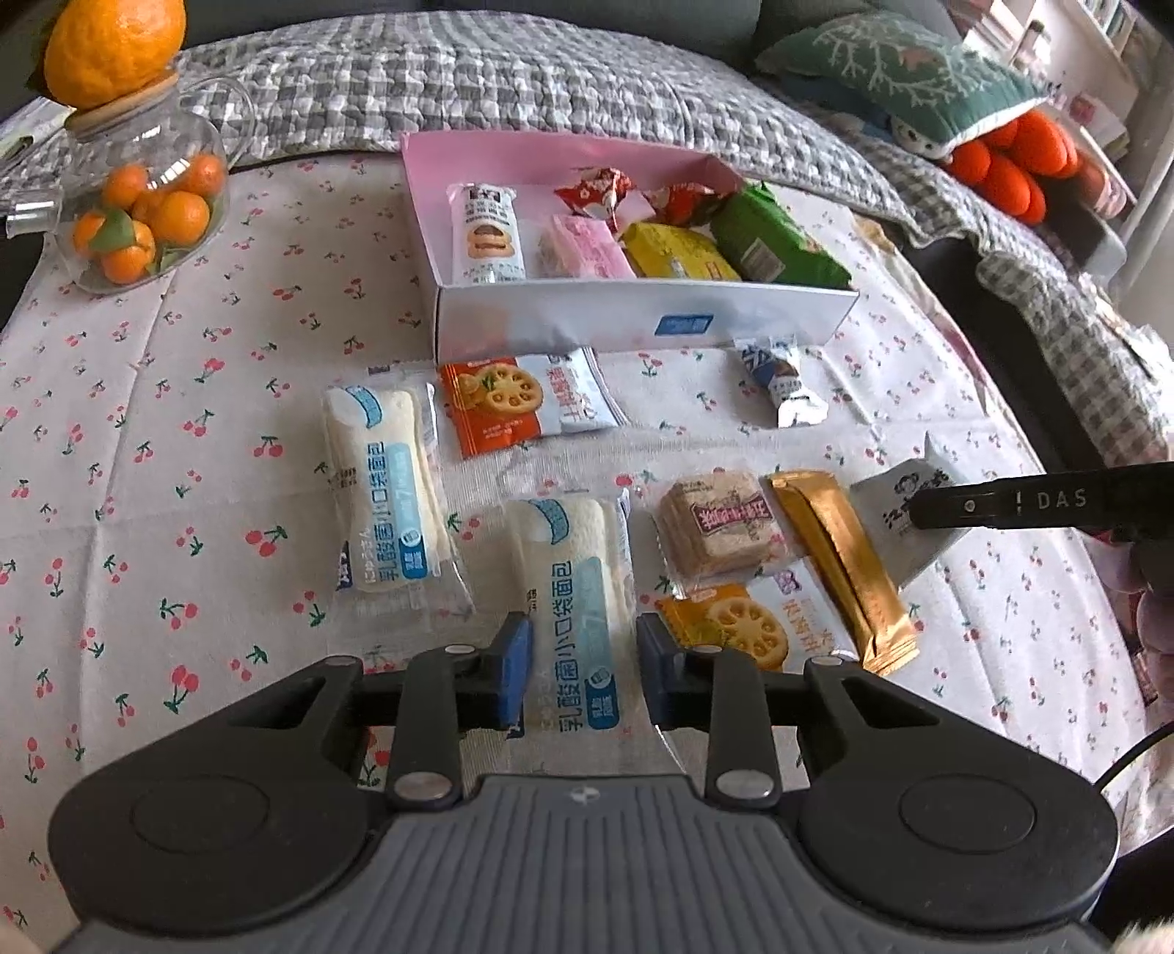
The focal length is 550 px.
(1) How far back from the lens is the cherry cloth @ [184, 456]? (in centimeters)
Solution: Close to 19.2 cm.
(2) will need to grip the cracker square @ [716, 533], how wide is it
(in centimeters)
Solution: Somewhere near 4.5 cm.
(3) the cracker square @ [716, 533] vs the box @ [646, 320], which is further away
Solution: The box is further away.
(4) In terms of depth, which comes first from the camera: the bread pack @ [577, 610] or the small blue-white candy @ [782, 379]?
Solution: I'd say the bread pack.
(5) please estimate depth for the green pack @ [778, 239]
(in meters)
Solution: Depth: 0.291 m.
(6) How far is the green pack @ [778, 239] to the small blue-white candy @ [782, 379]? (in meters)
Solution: I get 0.100 m.
